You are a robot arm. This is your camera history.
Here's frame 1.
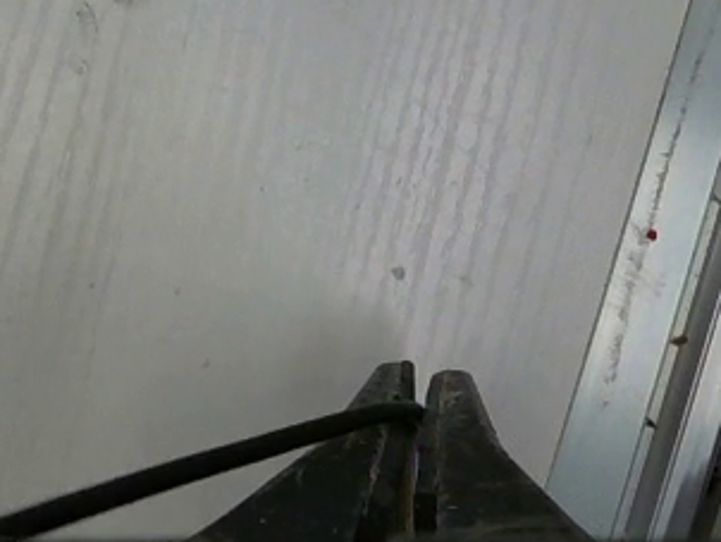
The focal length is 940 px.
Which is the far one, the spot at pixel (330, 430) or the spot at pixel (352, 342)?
the spot at pixel (352, 342)
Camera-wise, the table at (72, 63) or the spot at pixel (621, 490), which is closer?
the table at (72, 63)
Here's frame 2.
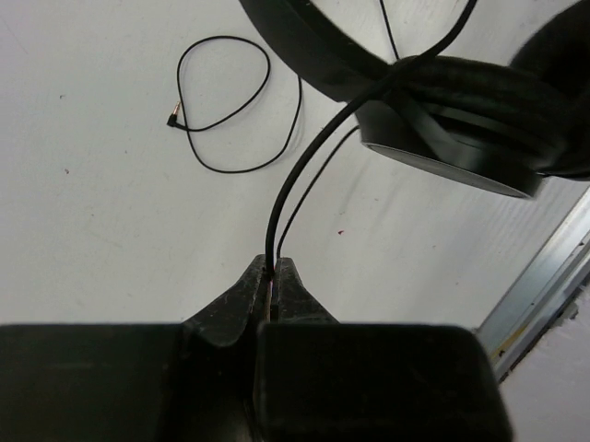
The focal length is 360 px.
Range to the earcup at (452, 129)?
approximately 11.3 centimeters
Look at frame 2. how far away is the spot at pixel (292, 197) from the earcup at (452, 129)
approximately 25.1 centimeters
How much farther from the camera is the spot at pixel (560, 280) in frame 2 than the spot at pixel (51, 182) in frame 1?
12.7 centimeters
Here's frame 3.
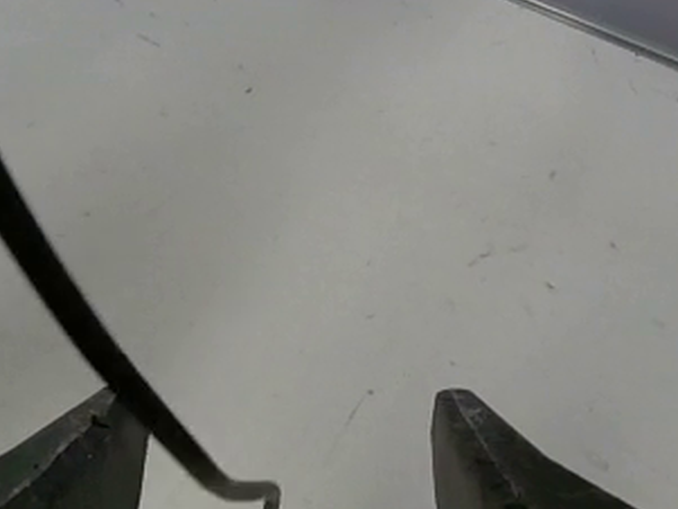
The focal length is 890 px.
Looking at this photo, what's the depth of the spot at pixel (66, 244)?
approximately 40.5 centimeters
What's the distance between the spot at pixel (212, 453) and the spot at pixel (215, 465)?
approximately 0.7 centimeters
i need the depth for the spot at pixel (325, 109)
approximately 49.9 centimeters
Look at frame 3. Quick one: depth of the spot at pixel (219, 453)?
approximately 34.7 centimeters
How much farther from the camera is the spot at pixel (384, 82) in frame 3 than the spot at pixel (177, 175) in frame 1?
35.7 centimeters
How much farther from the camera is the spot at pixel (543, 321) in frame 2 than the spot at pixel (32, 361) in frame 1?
13.3 centimeters
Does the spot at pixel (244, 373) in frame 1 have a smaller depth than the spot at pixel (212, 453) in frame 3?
yep
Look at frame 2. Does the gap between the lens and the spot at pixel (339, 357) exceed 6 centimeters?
nope
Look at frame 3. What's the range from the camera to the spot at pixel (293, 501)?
approximately 33.9 centimeters
